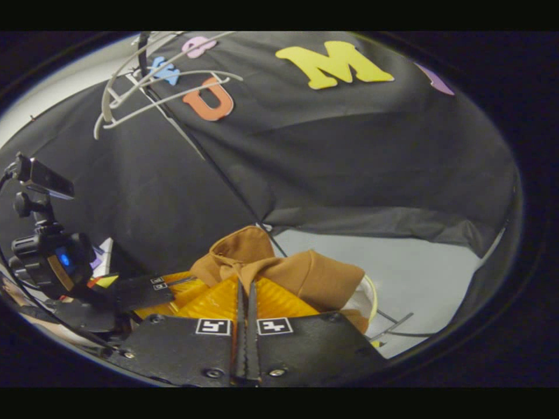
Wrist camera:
From where the picture was taken, the spot at pixel <375, 220> is about 93 cm away.
The spot at pixel <208, 303> lies at roughly 9 cm from the camera.
The actual distance between the spot at pixel <116, 203> and the spot at pixel <333, 240> is close to 155 cm.
Straight-line distance, the spot at pixel <375, 220> to the spot at pixel <216, 320>: 107 cm.
Going straight from the spot at pixel <152, 201> to the spot at pixel <208, 303> covers 115 cm.
The spot at pixel <116, 203> sits 84 cm from the camera.
